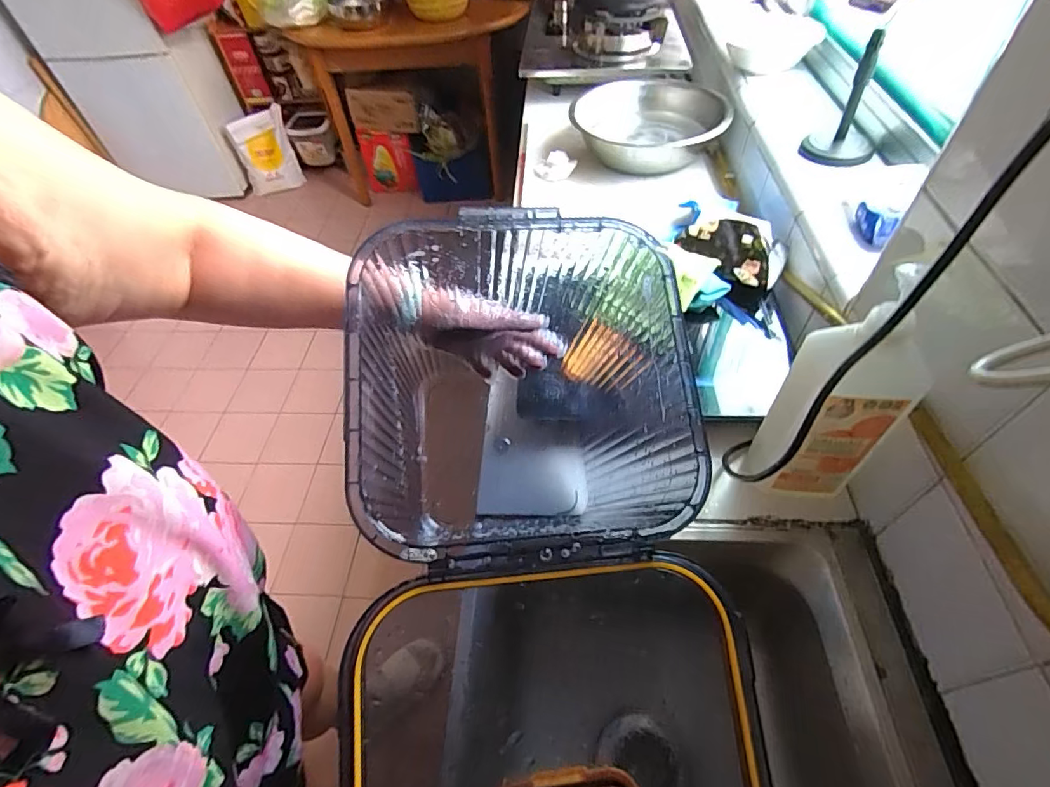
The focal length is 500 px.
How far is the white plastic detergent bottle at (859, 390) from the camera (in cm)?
52.9
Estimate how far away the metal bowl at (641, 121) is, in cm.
109.0
